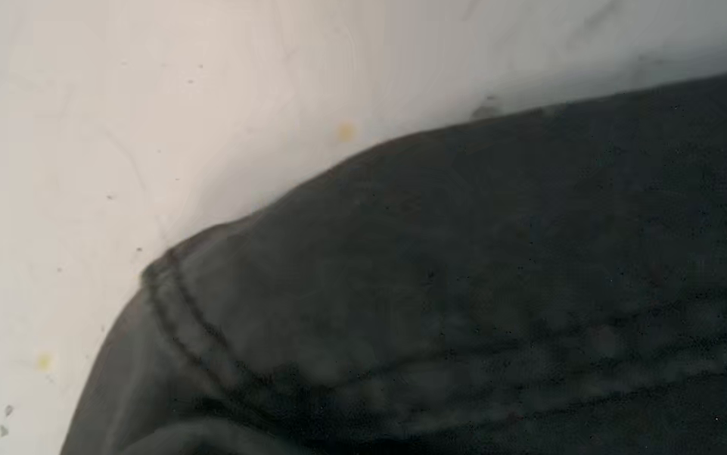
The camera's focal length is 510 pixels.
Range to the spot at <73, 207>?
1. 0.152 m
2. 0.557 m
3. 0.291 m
1
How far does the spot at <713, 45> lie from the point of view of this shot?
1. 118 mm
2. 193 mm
1
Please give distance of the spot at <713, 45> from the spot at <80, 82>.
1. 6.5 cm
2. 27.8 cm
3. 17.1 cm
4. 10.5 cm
3
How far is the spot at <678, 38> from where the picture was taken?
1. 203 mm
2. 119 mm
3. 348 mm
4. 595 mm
2
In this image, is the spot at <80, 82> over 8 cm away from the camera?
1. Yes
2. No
1
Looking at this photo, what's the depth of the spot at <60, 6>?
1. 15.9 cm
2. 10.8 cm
1
